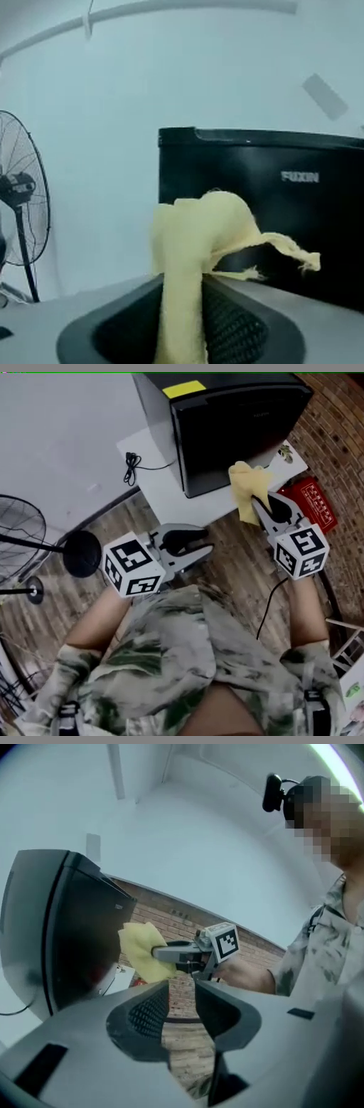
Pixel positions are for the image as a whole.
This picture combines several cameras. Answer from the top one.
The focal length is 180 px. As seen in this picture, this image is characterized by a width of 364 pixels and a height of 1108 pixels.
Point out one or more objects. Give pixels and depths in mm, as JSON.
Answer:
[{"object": "cloth", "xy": [201, 235], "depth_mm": 108}]

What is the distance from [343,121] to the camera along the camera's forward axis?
2.257ft

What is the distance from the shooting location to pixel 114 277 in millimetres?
983

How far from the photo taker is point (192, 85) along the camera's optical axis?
2.899 feet

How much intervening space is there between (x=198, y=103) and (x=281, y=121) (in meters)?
0.422

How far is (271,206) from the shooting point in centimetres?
23.2

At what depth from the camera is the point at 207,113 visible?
2.878ft

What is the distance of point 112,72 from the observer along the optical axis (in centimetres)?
95.1

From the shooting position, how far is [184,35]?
34.74 inches

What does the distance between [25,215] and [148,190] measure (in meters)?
0.979

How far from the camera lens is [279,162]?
0.226 metres

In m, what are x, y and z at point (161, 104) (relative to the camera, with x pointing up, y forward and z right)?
(0.397, 0.912, -0.107)

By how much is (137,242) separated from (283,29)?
1.436 m

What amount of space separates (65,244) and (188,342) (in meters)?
1.238

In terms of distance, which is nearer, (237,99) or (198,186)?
(198,186)

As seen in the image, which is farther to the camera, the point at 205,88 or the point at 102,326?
the point at 205,88

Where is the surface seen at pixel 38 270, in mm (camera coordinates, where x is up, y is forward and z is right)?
(-641, 1088, -1062)

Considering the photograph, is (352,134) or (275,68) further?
(275,68)
